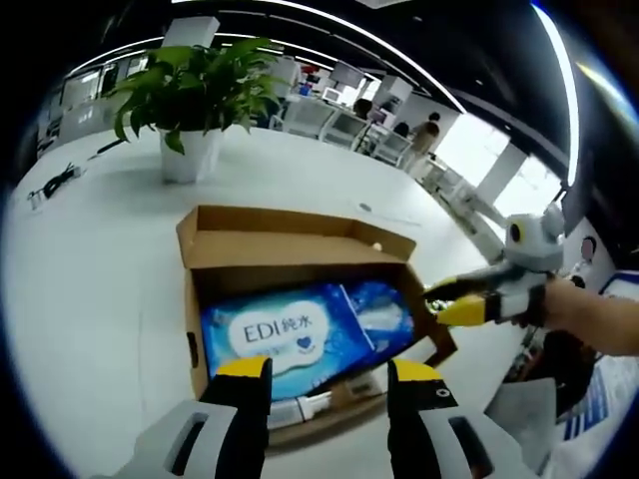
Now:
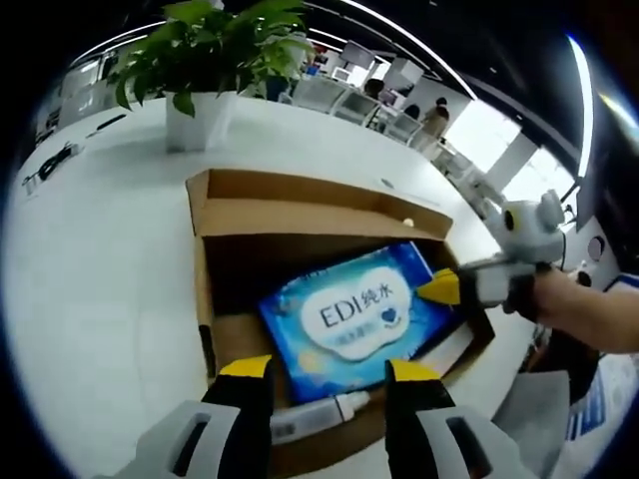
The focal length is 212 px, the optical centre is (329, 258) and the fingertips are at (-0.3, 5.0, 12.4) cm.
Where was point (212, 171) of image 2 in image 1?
[200, 207]
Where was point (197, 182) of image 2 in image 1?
[186, 222]
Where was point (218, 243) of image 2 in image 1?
[202, 273]
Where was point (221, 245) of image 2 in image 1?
[204, 274]
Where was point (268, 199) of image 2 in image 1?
[249, 230]
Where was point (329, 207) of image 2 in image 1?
[304, 235]
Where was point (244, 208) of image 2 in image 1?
[226, 240]
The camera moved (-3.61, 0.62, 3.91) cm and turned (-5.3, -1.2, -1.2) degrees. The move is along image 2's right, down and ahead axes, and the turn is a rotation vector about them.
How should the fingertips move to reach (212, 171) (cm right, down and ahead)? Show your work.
Same point in image 1: (200, 207)
Lens distortion: too large to triangulate
Estimated depth ≈ 22.4 cm
Right of the camera ≈ -15.1 cm
Down from the camera ≈ -11.1 cm
Offset = (right, down, depth) - fingertips = (-15.1, -11.1, 22.4) - (-0.3, 5.0, 12.4) = (-14.8, -16.1, 10.0) cm
Between the fingers? no
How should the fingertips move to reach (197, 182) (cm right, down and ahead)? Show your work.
Same point in image 1: (186, 222)
Lens distortion: too large to triangulate
Estimated depth ≈ 13.1 cm
Right of the camera ≈ -10.1 cm
Down from the camera ≈ -5.8 cm
Offset = (right, down, depth) - fingertips = (-10.1, -5.8, 13.1) - (-0.3, 5.0, 12.4) = (-9.8, -10.8, 0.7) cm
Between the fingers? no
